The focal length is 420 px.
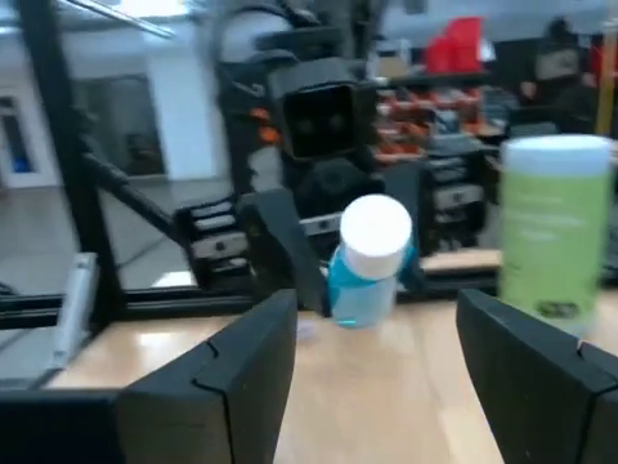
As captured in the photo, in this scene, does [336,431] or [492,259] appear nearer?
[336,431]

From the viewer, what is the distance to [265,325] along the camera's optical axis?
8.2 centimetres

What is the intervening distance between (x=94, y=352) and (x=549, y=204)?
1.854 ft

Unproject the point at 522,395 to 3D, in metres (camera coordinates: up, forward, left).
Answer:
(-0.030, 0.074, -0.039)

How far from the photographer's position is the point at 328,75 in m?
0.23

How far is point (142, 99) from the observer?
526.1cm

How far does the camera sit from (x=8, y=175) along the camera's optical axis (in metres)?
5.05

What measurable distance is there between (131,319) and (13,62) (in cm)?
549.6

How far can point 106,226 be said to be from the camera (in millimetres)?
589

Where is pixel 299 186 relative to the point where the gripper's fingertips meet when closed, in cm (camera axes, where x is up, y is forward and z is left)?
(4.6, 14.1, 2.3)

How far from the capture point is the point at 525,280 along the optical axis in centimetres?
45.4

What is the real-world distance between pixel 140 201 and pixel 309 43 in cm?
37.1

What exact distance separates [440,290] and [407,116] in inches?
66.27

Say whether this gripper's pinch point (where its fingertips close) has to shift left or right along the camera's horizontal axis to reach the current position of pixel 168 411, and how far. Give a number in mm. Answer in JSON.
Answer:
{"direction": "left", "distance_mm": 33}

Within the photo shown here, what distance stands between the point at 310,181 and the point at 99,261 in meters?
0.46

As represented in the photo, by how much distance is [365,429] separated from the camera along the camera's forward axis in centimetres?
35.8

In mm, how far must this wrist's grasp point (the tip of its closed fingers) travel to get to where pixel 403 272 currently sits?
70

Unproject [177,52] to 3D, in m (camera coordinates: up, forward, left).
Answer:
(2.145, 5.097, 1.565)

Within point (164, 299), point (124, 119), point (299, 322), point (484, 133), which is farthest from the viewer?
point (124, 119)

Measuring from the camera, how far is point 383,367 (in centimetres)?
44.1

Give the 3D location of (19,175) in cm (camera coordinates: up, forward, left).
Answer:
(65.1, 505.7, 334.5)

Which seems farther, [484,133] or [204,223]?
[484,133]

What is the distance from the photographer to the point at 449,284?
0.57 metres

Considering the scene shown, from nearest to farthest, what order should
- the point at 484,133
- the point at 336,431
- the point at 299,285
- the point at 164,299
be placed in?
the point at 299,285 → the point at 336,431 → the point at 164,299 → the point at 484,133

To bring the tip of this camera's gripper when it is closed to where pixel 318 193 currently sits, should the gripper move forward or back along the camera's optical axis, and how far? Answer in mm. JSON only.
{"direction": "forward", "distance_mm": 140}

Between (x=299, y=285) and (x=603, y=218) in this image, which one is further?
(x=603, y=218)

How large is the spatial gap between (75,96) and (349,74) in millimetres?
457
